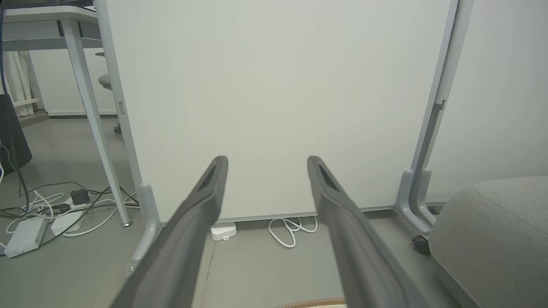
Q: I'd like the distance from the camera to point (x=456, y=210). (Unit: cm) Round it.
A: 52cm
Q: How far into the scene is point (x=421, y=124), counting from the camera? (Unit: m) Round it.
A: 0.73m
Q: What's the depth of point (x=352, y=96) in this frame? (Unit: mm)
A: 662mm
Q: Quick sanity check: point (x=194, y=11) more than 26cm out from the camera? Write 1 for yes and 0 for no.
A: 1
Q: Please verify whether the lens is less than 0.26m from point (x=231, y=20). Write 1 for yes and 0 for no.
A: 0
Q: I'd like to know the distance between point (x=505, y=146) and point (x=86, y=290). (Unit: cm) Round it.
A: 157cm
